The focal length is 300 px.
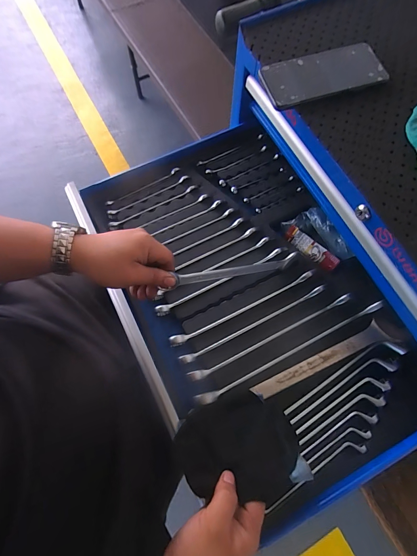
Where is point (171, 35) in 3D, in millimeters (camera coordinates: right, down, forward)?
(-163, -1066, 1315)

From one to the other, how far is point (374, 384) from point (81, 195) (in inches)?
22.30

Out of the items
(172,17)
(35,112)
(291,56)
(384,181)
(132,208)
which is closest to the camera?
(384,181)

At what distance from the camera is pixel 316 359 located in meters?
0.438

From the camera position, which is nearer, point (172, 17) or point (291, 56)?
point (291, 56)

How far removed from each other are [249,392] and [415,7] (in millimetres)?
647

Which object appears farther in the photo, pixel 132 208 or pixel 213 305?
pixel 132 208

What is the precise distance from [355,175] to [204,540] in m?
0.424

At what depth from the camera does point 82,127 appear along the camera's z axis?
1646 millimetres

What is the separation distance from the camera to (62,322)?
0.446m

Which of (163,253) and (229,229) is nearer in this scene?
(163,253)

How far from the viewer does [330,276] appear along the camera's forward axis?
48.4 centimetres

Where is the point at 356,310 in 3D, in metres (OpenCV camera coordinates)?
(0.229, 0.051, 0.462)

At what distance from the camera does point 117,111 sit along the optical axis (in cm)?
163.7

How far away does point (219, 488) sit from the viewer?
0.314 meters

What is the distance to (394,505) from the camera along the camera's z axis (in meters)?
1.044

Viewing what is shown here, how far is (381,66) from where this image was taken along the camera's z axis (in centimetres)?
40.5

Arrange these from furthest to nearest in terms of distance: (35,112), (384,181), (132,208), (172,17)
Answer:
(35,112) > (172,17) > (132,208) > (384,181)

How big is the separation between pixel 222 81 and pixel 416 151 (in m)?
1.386

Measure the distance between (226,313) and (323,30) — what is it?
0.437 meters

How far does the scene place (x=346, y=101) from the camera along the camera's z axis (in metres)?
0.391

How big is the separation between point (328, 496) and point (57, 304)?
462 mm

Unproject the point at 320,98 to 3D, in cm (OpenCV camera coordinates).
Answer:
(14.5, -23.3, 38.9)
